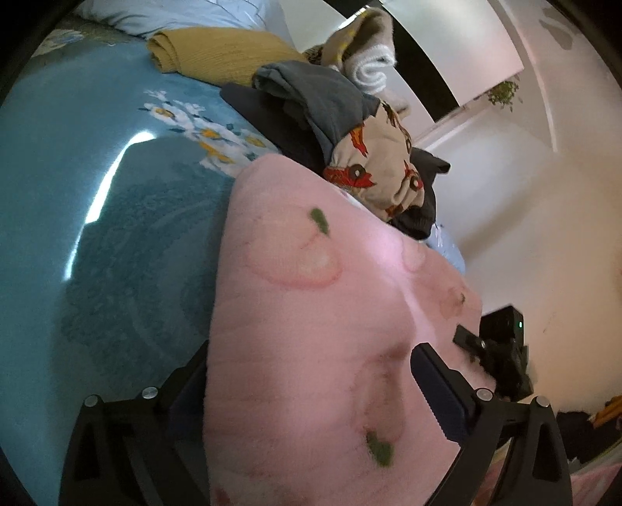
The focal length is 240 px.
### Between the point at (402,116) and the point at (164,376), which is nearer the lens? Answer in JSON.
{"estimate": "point at (164,376)"}

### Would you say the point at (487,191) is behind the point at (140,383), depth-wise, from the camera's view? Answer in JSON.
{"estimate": true}

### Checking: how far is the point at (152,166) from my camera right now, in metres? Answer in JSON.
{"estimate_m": 0.142}

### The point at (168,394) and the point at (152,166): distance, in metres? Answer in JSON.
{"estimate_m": 0.169}

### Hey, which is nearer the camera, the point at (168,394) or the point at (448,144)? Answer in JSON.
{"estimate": "point at (168,394)"}

